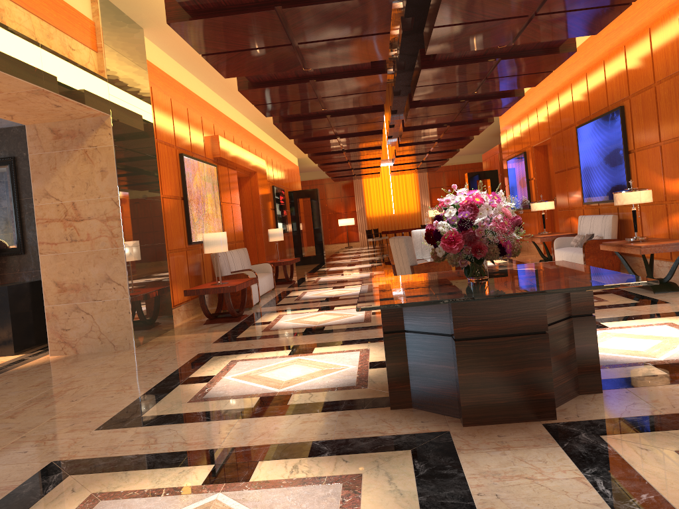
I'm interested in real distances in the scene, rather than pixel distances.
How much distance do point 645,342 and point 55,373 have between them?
5.49m

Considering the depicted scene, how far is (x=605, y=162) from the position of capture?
972cm

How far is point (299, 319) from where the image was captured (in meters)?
7.83

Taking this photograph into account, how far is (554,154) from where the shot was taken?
1252 centimetres

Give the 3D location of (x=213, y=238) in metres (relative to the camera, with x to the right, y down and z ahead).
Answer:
(-1.76, 0.10, 8.16)

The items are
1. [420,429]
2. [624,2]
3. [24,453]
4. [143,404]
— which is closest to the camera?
[420,429]

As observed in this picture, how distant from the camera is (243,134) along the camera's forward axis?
14293mm

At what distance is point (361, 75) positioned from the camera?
8.38 m

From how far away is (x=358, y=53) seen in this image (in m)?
7.22

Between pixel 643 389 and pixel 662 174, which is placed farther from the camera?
pixel 662 174

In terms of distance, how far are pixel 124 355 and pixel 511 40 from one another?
19.7 ft

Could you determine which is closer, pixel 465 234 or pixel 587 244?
pixel 465 234

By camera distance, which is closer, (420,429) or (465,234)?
(420,429)

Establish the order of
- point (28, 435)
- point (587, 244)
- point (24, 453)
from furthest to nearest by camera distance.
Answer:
point (587, 244) > point (28, 435) > point (24, 453)

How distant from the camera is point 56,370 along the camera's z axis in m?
6.04

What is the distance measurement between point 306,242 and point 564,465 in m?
21.8

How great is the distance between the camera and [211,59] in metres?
6.87

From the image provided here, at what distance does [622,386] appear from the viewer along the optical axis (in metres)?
3.74

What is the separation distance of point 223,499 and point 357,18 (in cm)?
478

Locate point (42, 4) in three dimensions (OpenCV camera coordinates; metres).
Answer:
(-2.89, -2.21, 5.73)

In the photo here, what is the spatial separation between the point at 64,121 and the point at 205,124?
14.0 feet

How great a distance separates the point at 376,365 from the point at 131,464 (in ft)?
7.32

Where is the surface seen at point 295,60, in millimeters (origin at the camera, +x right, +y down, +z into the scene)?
(-545, -2107, 7263)
